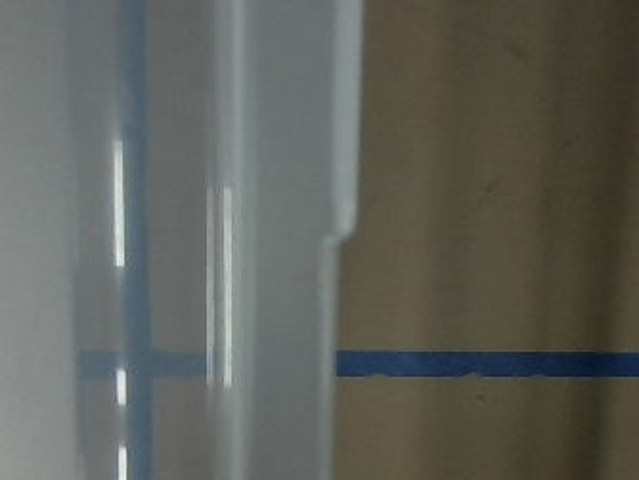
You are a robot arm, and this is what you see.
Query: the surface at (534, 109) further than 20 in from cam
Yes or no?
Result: no
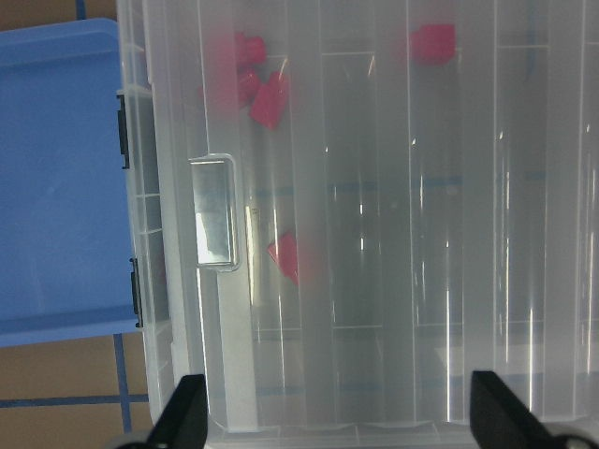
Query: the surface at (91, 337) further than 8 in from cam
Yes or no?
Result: yes
